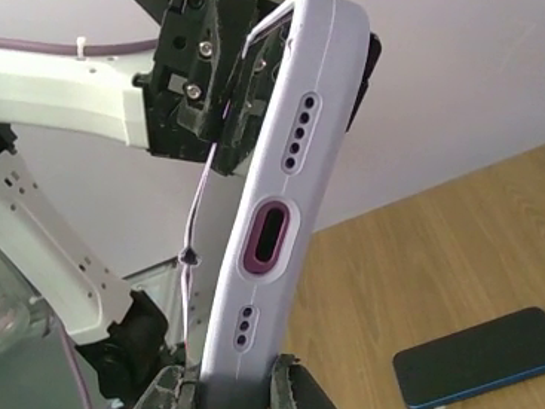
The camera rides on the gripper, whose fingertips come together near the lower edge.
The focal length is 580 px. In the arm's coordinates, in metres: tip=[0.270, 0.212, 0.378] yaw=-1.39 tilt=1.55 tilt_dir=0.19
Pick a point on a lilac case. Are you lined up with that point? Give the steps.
Lilac case: pixel (328, 37)
Where the gripper would land, going straight down: (236, 397)
Gap right in the picture ≈ 0.035 m
Gap up in the picture ≈ 0.019 m
Picture right, in the arm's axes = (cos(yaw), sin(yaw)) = (cos(-1.39), sin(-1.39)) = (0.180, -0.984)
Picture up, in the arm's axes = (-sin(yaw), cos(yaw)) = (0.984, 0.180)
Move = gap right · picture right + gap up · picture up = 0.035 · (0.180, -0.984) + 0.019 · (0.984, 0.180) = (0.025, -0.031) m
New position = tip + move = (0.270, 0.212) + (0.025, -0.031) = (0.295, 0.181) m
Length of the move = √(0.025² + (-0.031)²) = 0.040 m
Lined up (within 0.02 m)? 0.040 ≥ 0.02, so no
